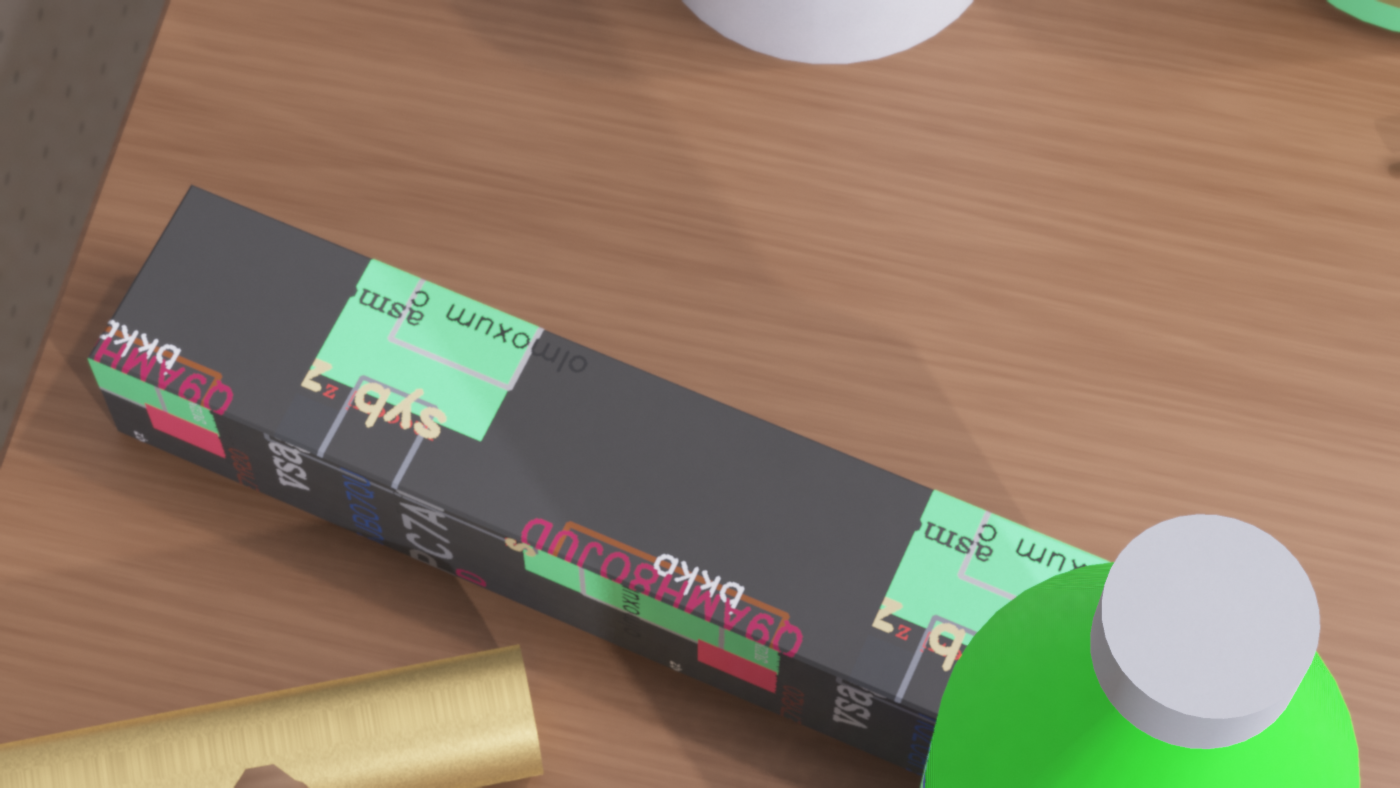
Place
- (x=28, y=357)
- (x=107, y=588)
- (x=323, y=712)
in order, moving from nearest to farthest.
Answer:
(x=323, y=712), (x=107, y=588), (x=28, y=357)

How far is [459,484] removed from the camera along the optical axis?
0.60 m

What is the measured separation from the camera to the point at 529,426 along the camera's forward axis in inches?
24.02

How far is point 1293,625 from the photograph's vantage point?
41.2 cm

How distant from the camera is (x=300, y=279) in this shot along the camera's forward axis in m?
0.62

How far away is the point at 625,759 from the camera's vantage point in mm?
620

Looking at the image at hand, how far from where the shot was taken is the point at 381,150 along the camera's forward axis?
2.234ft

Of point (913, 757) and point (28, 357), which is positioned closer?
point (913, 757)

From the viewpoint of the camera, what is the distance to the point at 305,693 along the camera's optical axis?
60.2cm

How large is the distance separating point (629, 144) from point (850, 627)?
14.4cm

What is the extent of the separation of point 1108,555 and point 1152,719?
0.23 meters

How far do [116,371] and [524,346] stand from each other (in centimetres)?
8.4

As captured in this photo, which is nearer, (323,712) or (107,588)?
(323,712)

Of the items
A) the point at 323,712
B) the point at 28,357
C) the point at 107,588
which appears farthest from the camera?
the point at 28,357

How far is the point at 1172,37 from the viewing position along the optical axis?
695 mm

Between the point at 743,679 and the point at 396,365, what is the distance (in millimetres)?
96

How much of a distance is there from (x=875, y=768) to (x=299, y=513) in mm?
135

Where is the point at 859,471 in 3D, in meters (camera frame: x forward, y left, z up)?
(0.606, -0.032, -0.016)

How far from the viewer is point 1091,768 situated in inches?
17.18

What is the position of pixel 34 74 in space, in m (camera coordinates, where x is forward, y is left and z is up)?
(0.949, 0.210, 0.101)

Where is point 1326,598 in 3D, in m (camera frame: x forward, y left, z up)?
(0.636, -0.133, -0.043)

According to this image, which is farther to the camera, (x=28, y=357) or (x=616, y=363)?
(x=28, y=357)

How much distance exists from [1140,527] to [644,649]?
0.361 ft
